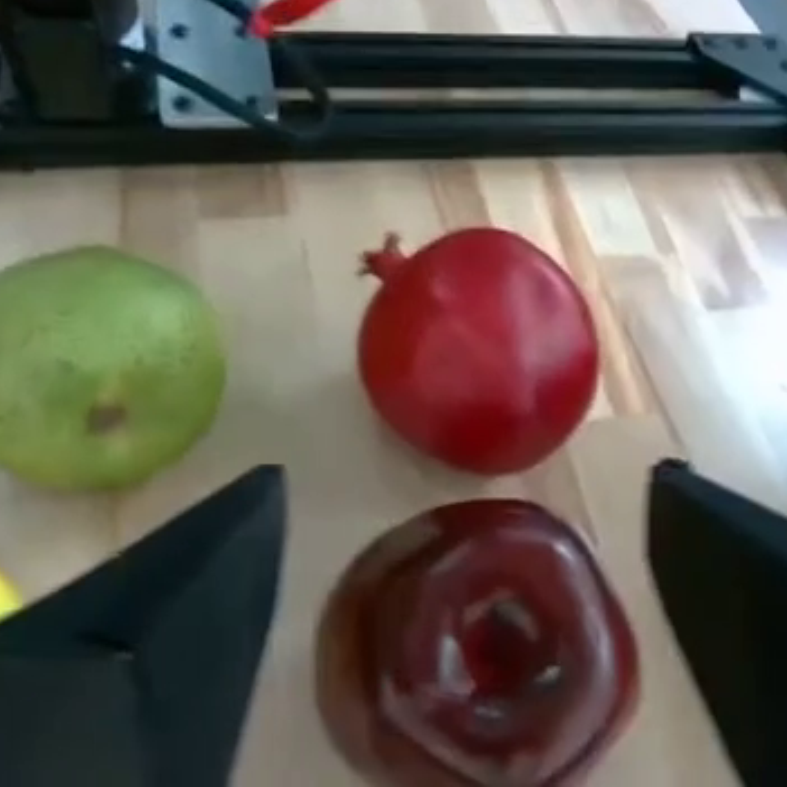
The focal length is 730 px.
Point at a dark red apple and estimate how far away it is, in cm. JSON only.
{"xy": [474, 631], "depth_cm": 15.2}
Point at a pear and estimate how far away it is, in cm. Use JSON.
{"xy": [81, 353], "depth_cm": 19.7}
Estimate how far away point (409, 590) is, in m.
0.158
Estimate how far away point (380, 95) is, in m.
0.361
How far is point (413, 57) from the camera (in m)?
0.367
